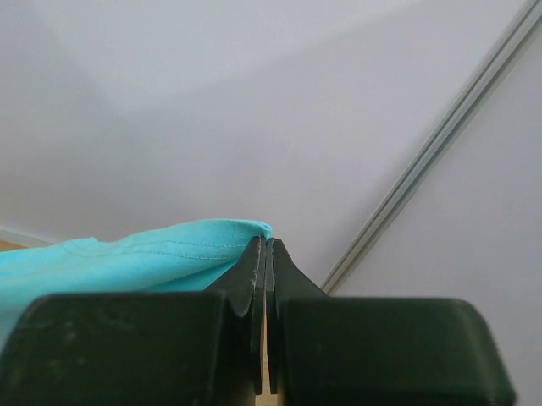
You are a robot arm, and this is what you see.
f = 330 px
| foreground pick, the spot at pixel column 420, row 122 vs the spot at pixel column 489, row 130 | spot at pixel column 489, row 130 |
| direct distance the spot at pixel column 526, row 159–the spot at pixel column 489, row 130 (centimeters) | 9 |
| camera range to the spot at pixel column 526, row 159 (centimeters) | 45 |
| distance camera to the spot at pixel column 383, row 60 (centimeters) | 56 |
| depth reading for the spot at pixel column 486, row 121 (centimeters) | 54 |
